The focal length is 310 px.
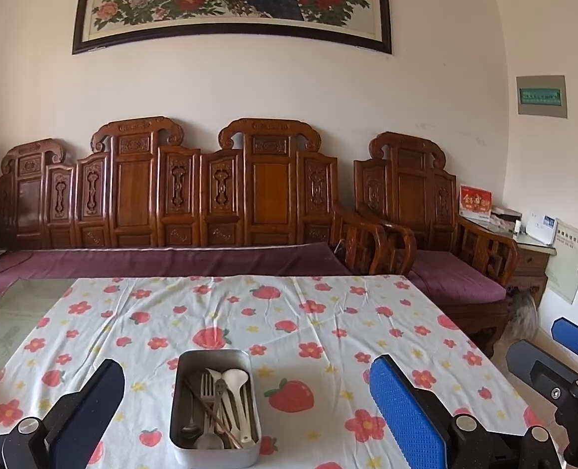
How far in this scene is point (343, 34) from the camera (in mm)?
1421

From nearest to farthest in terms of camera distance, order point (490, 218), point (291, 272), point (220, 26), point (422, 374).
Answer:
1. point (422, 374)
2. point (291, 272)
3. point (220, 26)
4. point (490, 218)

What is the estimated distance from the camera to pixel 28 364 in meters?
0.405

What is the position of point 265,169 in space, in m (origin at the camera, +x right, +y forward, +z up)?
(-0.111, 1.506, 0.327)

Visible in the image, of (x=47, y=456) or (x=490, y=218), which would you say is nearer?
(x=47, y=456)

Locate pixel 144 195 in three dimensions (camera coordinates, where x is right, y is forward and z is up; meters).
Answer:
(-0.717, 1.410, 0.212)

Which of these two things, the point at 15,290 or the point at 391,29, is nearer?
the point at 15,290

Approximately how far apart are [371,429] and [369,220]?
92.3 cm

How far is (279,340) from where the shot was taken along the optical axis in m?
0.611

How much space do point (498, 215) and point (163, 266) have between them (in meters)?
1.986

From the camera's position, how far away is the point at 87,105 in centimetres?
130.7

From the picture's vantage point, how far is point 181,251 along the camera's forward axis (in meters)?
1.368

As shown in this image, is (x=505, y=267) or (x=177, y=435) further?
(x=505, y=267)

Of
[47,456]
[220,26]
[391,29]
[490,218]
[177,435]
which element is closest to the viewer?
[47,456]

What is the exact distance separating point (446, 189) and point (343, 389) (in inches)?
62.00

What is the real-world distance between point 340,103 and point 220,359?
146.3 centimetres

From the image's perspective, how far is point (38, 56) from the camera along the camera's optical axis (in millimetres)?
1138

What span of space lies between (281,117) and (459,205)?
3.885ft

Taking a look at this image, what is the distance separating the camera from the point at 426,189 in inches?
65.03

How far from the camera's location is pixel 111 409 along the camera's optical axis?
8.3 centimetres

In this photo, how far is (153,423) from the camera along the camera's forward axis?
36.2 centimetres

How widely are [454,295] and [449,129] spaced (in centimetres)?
111.8

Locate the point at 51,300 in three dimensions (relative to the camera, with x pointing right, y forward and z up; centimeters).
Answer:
(-65.6, 64.7, -16.4)
